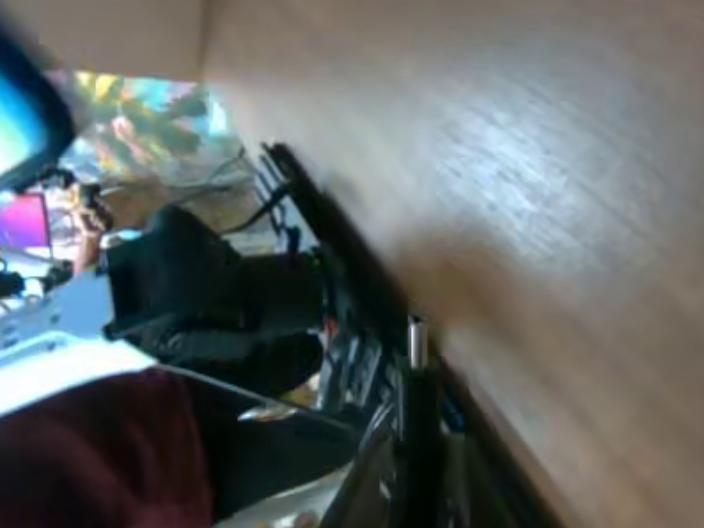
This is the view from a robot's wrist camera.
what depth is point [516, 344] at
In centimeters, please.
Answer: 30.5 cm.
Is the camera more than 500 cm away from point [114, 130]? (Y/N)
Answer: N.
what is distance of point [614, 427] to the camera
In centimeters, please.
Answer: 24.9 cm.
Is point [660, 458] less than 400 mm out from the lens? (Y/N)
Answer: Y.
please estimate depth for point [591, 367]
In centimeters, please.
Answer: 25.9 cm.
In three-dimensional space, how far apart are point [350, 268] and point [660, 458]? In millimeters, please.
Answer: 263 mm.
